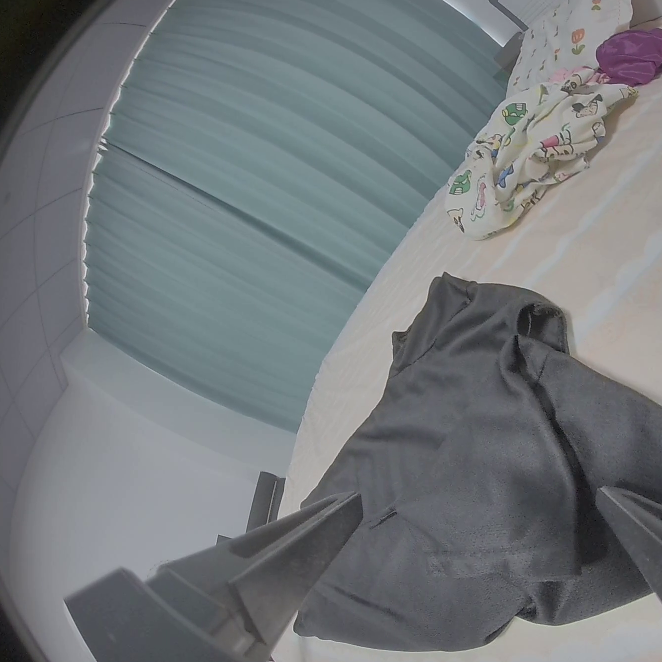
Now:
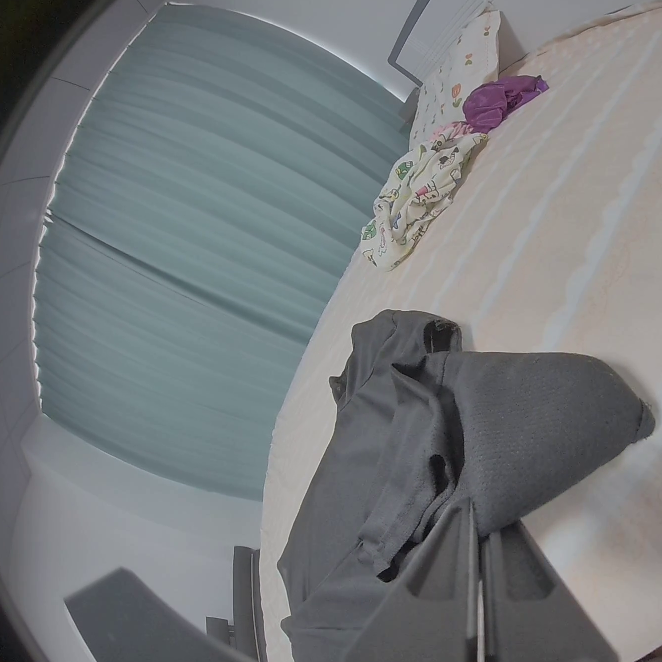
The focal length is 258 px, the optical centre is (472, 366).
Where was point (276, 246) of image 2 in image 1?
[345, 185]
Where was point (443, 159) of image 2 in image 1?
[578, 107]
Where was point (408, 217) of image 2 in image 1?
[522, 174]
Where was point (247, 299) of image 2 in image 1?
[309, 237]
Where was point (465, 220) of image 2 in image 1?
[624, 201]
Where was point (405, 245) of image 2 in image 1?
[510, 213]
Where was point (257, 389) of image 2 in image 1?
[308, 328]
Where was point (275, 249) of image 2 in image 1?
[344, 188]
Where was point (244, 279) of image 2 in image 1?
[308, 216]
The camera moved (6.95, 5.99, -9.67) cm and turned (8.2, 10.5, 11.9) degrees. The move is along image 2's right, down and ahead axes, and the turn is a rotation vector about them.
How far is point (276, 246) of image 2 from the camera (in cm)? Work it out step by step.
Same point in image 1: (345, 185)
Lens distortion: too large to triangulate
Estimated depth ~ 117.8 cm
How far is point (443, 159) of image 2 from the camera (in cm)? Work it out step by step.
Same point in image 1: (578, 107)
Lens distortion: too large to triangulate
Estimated depth ~ 37.4 cm
